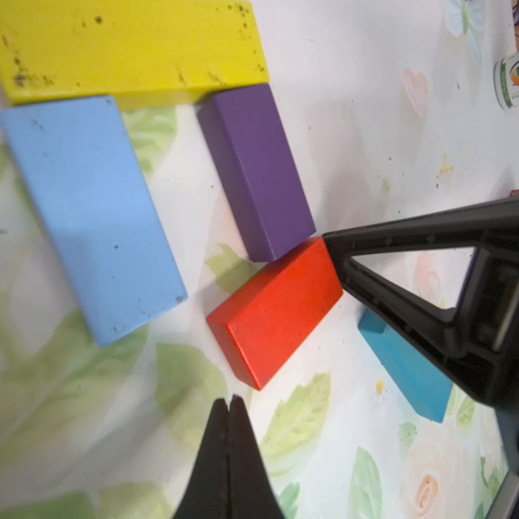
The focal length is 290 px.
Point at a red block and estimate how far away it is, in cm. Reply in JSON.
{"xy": [274, 314], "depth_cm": 11.2}
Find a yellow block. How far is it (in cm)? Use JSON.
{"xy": [122, 45], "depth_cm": 8.5}
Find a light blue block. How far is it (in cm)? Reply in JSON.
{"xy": [91, 216], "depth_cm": 8.0}
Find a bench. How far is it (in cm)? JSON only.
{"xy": [387, 157], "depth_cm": 18.9}
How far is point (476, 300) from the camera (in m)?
0.109
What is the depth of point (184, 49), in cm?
9.6
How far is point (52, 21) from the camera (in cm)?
7.6
